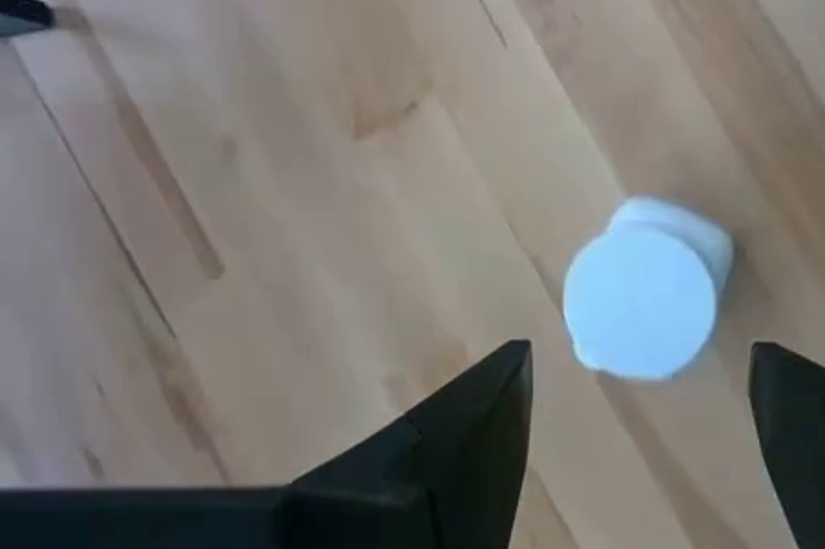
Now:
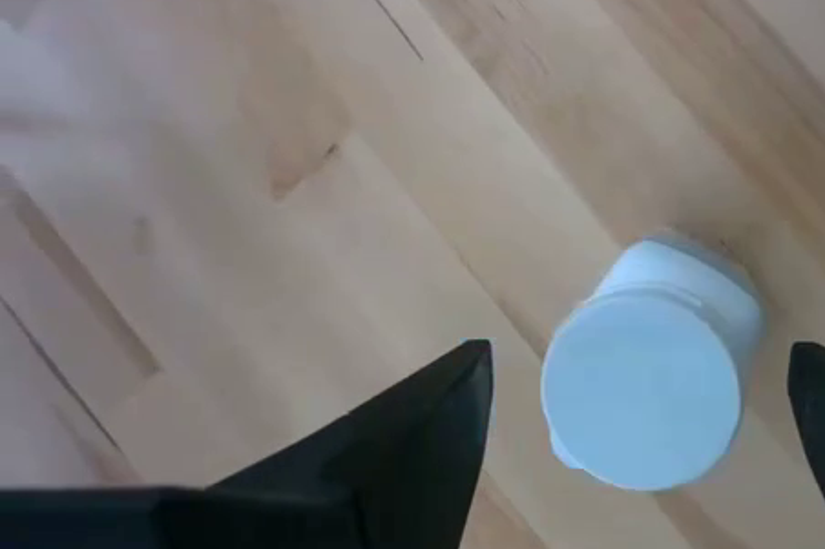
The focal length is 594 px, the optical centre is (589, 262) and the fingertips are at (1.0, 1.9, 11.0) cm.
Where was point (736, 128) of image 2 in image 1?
[748, 131]
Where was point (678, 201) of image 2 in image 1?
[691, 186]
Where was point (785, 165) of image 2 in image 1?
[784, 167]
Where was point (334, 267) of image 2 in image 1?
[396, 209]
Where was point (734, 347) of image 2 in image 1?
[716, 276]
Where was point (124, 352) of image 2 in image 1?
[194, 252]
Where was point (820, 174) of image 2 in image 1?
[812, 179]
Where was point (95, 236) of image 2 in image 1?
[185, 144]
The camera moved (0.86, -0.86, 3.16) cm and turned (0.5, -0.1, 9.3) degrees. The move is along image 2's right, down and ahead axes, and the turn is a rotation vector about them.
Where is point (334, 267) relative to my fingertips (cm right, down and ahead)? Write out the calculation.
In image 1: (396, 209)
Lens distortion: small
Corrected for the turn = (396, 209) rotated by (-0.5, 0.1, -9.3) degrees = (392, 246)
Parallax in x = 392 − 334 = 58 px
Pixels from centre = 392 − 589 = -197 px
Depth = (focal length × move right − pixels from centre × move ahead) ÷ parallax = (594 × 0.86 − (-197) × 3.16) ÷ 58 = (510.84 − (-622.52)) ÷ 58 = 1133.36 ÷ 58 = 19.5 cm
Right of the camera = (x − centre x) × depth ÷ focal length = (334 − 589) × 19.5 ÷ 594 = -8.4 cm
Down from the camera = (y − centre y) × depth ÷ focal length = (267 − 262) × 19.5 ÷ 594 = 0.2 cm
From the fingertips = (right, down, depth) − fingertips = (-8.4, 0.2, 19.5) − (1.0, 1.9, 11.0) = (-9.4, -1.7, 8.5) cm
Between the fingers? no
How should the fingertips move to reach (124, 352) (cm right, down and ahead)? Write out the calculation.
In image 1: (194, 252)
Lens distortion: small
Corrected for the turn = (194, 252) rotated by (-0.5, 0.1, -9.3) degrees = (199, 321)
Parallax in x = 199 − 124 = 75 px
Pixels from centre = 199 − 589 = -390 px
Depth = (focal length × move right − pixels from centre × move ahead) ÷ parallax = (594 × 0.86 − (-390) × 3.16) ÷ 75 = (510.84 − (-1232.4)) ÷ 75 = 1743.24 ÷ 75 = 23.2 cm
Right of the camera ≈ -18.4 cm
Down from the camera ≈ 3.6 cm
From the fingertips = (right, down, depth) − fingertips = (-18.4, 3.6, 23.2) − (1.0, 1.9, 11.0) = (-19.4, 1.7, 12.2) cm
Between the fingers? no
